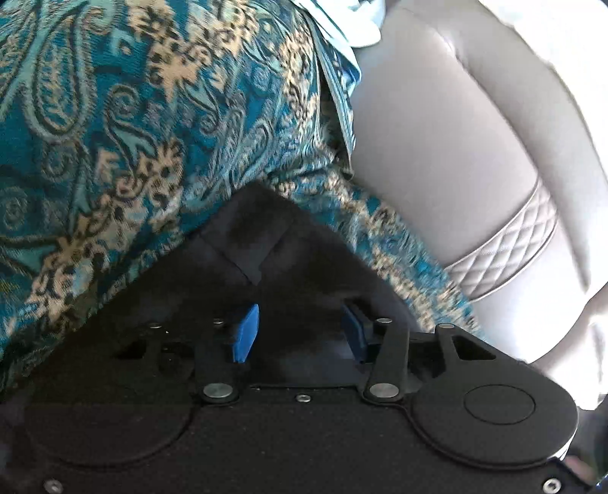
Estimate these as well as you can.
What's the camera depth reading for pixel (458, 316)?
37 centimetres
farther from camera: pixel (437, 299) or pixel (281, 168)?
pixel (437, 299)
What depth does the camera see pixel (228, 156) at?
18 centimetres
Is it more than 30 centimetres from the camera to pixel (209, 272)? Write 1 for yes and 0 for no.
0
Tell me the distance from the viewpoint to pixel (190, 130).
14 centimetres
